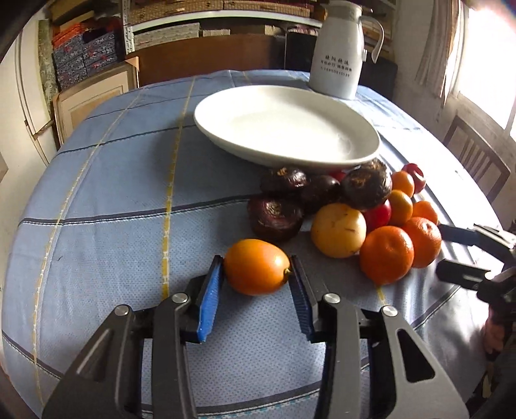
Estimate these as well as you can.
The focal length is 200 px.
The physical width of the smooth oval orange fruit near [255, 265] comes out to 3.7 centimeters.
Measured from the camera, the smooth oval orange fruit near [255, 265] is 10.2 centimeters away.
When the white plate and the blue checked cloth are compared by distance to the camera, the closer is the blue checked cloth.
